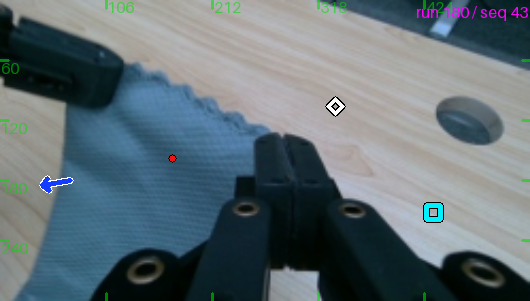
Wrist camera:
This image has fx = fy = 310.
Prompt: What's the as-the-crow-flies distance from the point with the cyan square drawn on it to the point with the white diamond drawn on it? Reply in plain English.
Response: My estimate is 10.8 cm.

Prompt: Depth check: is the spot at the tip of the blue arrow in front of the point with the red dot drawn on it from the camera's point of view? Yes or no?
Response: No.

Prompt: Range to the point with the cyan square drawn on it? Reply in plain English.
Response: 21.0 cm or so.

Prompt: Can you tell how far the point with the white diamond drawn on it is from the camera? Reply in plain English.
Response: Its depth is about 26.3 cm.

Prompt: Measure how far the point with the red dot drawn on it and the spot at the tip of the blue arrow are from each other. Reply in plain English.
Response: Best guess: 17.0 cm.

